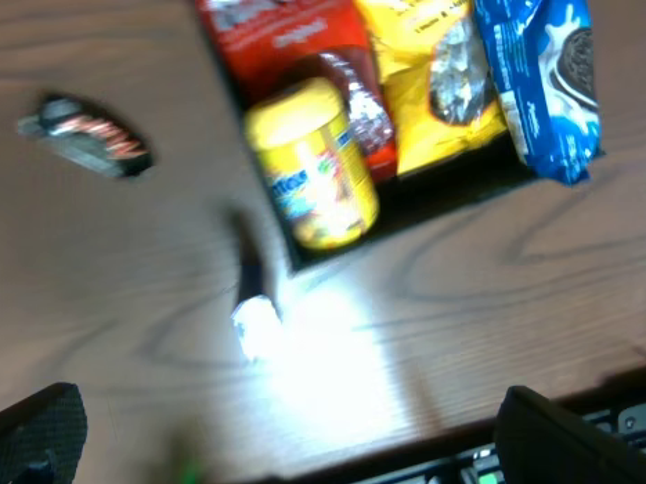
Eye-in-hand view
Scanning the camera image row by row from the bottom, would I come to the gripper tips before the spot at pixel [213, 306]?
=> yes
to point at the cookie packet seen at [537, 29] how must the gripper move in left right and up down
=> 12.8 cm to the right, 7.3 cm up
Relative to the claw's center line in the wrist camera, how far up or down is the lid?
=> 3.2 cm up
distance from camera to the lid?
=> about 23.8 cm
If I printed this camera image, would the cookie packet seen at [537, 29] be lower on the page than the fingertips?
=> no
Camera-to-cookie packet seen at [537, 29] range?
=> about 22.6 cm
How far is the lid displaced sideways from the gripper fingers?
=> 0.4 cm to the right
